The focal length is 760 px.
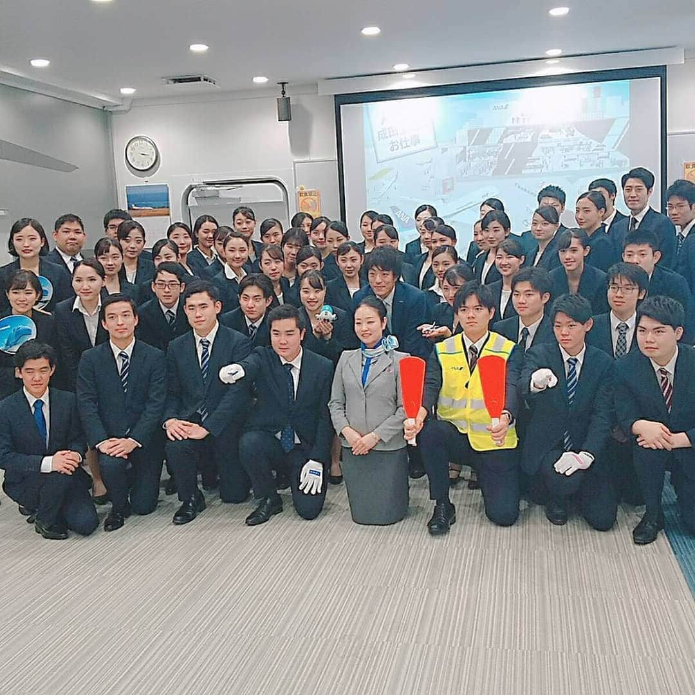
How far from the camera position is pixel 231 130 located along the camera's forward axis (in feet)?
27.2

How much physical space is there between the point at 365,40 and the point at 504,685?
5.25 metres

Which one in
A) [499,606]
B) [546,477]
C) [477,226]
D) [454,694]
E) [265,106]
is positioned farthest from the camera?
[265,106]

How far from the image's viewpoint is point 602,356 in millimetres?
3273

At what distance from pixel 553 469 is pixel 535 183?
5.00 metres

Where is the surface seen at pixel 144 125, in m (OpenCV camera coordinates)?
(-2.26, -2.47, 8.46)

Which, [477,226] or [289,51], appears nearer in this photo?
[477,226]

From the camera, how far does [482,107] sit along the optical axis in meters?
7.59

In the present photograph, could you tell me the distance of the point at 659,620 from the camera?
2.42 m

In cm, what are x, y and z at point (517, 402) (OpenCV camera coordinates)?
(74, 24, 330)

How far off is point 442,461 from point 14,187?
17.5 feet

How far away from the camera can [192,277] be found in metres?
4.46

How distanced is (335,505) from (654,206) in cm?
524

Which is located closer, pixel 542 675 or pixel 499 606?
pixel 542 675

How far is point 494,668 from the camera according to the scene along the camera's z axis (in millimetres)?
2201

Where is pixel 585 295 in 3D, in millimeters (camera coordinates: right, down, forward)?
(1248, -272, 3982)

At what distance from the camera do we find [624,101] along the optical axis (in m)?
7.23

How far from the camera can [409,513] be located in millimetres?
3469

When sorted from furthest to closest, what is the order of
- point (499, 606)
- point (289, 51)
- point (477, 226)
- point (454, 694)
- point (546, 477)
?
point (289, 51) > point (477, 226) > point (546, 477) > point (499, 606) > point (454, 694)

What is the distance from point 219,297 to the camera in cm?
374

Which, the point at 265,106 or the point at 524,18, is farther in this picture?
the point at 265,106

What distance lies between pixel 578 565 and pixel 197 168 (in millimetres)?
6752

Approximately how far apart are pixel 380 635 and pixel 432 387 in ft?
4.23
